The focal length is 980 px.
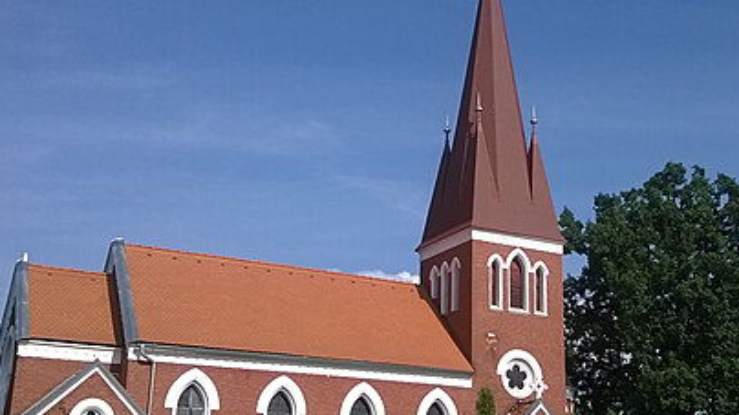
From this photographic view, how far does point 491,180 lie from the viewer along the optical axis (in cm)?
3610

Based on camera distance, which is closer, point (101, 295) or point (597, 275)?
point (101, 295)

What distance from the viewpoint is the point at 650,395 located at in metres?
33.7

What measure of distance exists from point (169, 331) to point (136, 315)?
1075mm

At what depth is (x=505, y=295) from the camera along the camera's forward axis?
3485 cm

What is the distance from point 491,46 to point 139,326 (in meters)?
17.8

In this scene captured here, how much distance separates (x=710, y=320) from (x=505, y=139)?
395 inches

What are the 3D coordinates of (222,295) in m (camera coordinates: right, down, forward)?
(-4.76, 2.85, 32.35)

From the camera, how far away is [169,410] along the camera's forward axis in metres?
28.8

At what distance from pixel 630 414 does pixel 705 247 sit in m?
6.82

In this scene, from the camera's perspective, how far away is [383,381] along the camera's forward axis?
105ft

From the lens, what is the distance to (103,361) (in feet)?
95.8

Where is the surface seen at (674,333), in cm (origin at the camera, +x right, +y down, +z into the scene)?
(1089, 452, 3447)

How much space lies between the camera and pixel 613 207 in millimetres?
38144

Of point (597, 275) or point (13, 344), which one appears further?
point (597, 275)

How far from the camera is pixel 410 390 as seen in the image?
3225 centimetres

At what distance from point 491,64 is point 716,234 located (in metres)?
10.8

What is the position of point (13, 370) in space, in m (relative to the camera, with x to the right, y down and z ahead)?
(-9.96, 4.58, 28.38)

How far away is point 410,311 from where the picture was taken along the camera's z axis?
3544 cm

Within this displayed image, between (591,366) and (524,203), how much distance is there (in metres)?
7.55

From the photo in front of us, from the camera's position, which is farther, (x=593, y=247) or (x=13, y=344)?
(x=593, y=247)
